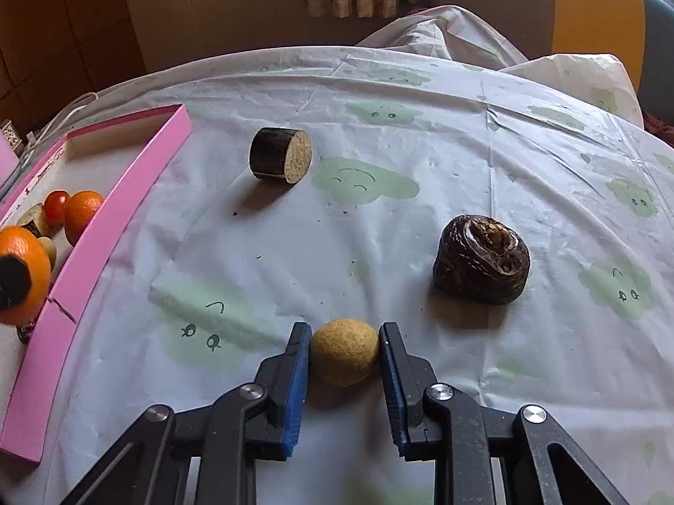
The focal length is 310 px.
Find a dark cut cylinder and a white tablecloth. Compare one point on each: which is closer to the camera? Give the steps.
Dark cut cylinder: at (281, 154), depth ≈ 17.4 cm
White tablecloth: at (448, 149), depth ≈ 21.4 cm
Compare the depths: 17.4 < 21.4
Answer: dark cut cylinder
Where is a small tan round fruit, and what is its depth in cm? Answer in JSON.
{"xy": [345, 352], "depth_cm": 10.6}
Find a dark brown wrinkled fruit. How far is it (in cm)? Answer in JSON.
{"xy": [482, 259], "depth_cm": 12.4}
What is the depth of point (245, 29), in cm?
106.2
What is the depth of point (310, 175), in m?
0.201
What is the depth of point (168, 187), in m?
0.204
